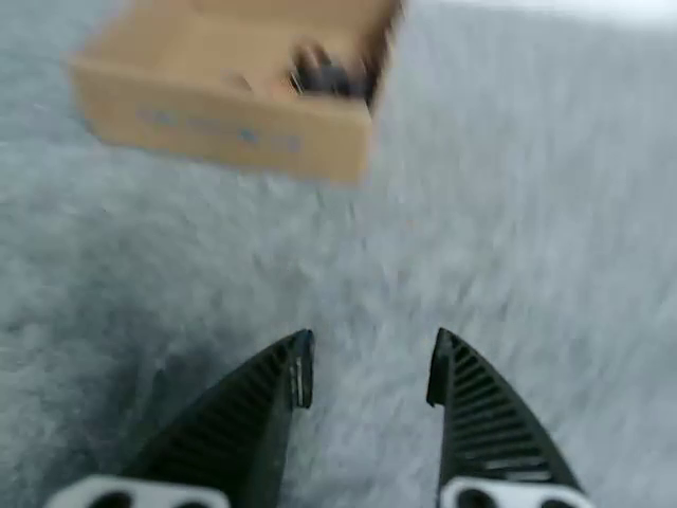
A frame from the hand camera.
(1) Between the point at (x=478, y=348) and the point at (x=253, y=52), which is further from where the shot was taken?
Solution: point at (x=253, y=52)
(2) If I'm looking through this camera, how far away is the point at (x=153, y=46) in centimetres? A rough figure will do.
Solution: 30
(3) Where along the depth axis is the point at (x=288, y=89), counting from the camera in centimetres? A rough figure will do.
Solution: 29
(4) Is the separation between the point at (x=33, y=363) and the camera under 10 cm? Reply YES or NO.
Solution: NO
